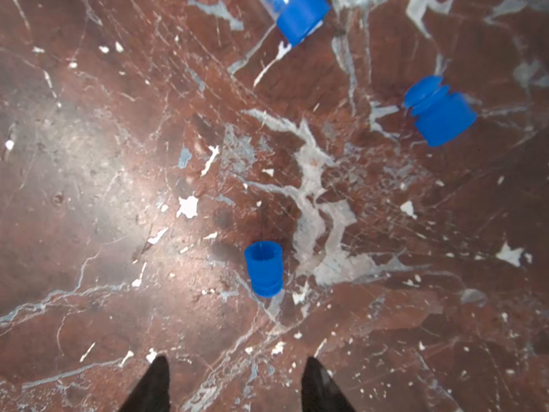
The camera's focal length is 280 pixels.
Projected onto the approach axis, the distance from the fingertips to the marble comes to six centimetres.
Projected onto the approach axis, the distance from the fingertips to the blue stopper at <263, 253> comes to four centimetres.
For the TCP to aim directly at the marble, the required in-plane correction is seven centimetres left and seven centimetres up.
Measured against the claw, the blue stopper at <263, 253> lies right.
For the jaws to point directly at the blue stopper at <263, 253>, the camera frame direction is up.
